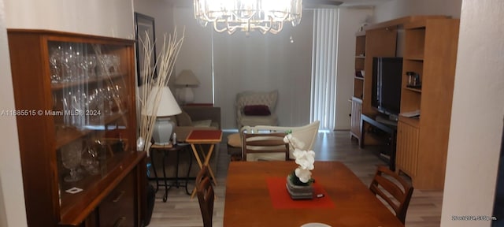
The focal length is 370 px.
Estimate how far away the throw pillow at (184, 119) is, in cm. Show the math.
Edges: (175, 118), (191, 118)
Physical span ≈ 23.3 cm
Span in pixels = 191 − 175 = 16 px
Depth = focal length × physical span ÷ span in pixels = 370 × 23.3 ÷ 16 = 538.8 cm
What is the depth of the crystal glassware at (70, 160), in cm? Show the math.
Edges: (71, 142), (71, 182)
Physical span ≈ 23.5 cm
Span in pixels = 182 − 142 = 40 px
Depth = focal length × physical span ÷ span in pixels = 370 × 23.5 ÷ 40 = 217.4 cm
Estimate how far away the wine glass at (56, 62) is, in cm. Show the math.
Edges: (54, 47), (56, 82)
Physical span ≈ 18.6 cm
Span in pixels = √((56 − 54)² + (82 − 47)²) = 35 px
Depth = focal length × physical span ÷ span in pixels = 370 × 18.6 ÷ 35 = 196.6 cm
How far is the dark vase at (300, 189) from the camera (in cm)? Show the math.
Edges: (286, 188), (313, 188)
Physical span ≈ 15.4 cm
Span in pixels = 313 − 286 = 27 px
Depth = focal length × physical span ÷ span in pixels = 370 × 15.4 ÷ 27 = 211.0 cm
